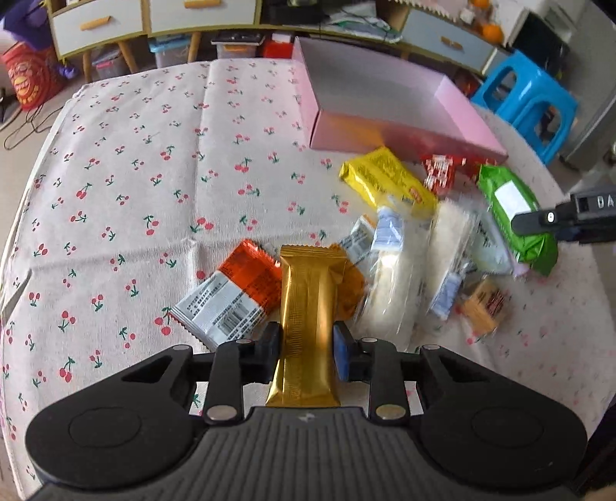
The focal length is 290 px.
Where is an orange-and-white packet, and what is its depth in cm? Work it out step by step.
Position in the image: (223, 310)
Endpoints: (211, 274), (258, 323)
Size in the image = sqrt((258 - 211)^2 + (323 - 274)^2) = 68 px
True size ≈ 4.3 cm
Depth = focal length * true size / size in the image = 290 * 4.3 / 68 = 18.3 cm
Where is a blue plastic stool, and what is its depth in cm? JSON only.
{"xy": [523, 96], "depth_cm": 65.2}
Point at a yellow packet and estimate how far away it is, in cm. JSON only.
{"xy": [377, 173], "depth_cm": 22.8}
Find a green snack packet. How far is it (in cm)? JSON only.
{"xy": [510, 197], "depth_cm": 19.6}
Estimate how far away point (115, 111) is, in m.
0.244
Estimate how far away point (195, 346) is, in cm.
16.2
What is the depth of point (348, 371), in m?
0.101
